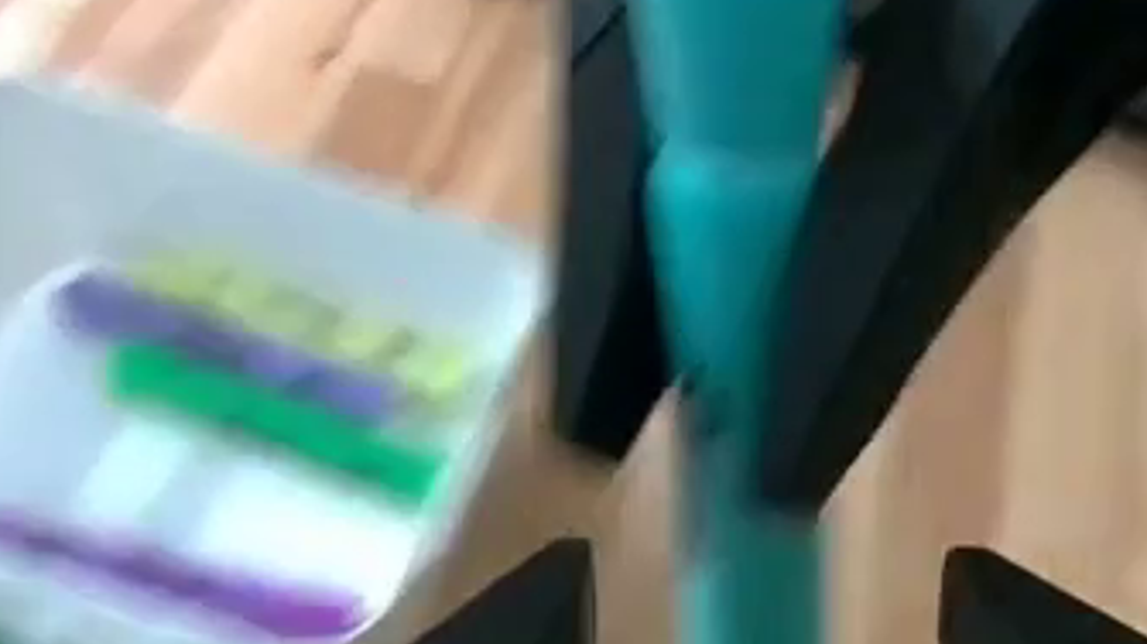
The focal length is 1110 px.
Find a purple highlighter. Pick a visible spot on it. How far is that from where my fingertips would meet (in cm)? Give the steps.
Where the fingertips would meet: at (791, 603), depth ≈ 11.0 cm
Purple highlighter: at (107, 303), depth ≈ 37.1 cm
Ahead = object depth - fingertip depth = 37.1 - 11.0 = 26.1 cm
Right of the fingertips ≈ -20.5 cm
Down from the fingertips ≈ -5.5 cm
Straight-line distance = √(ahead² + right² + down²) = √(26.1² + (-20.5)² + (-5.5)²) = 33.6 cm
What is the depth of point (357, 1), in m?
0.488
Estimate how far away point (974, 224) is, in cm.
9.9
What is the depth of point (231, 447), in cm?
36.5
